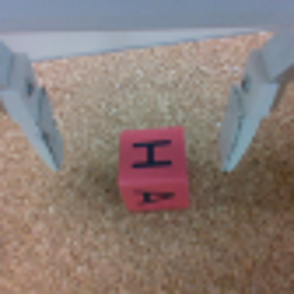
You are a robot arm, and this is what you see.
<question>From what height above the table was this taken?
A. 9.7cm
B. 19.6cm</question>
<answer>B.</answer>
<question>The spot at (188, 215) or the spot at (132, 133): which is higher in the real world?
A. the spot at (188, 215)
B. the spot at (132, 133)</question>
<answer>B.</answer>
